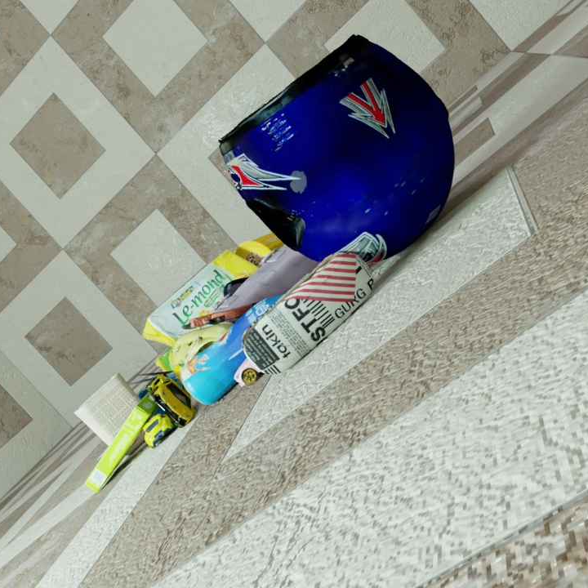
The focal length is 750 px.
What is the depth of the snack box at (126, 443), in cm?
113.3
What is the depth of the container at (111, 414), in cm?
124.0
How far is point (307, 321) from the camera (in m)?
0.786
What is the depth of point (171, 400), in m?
1.050
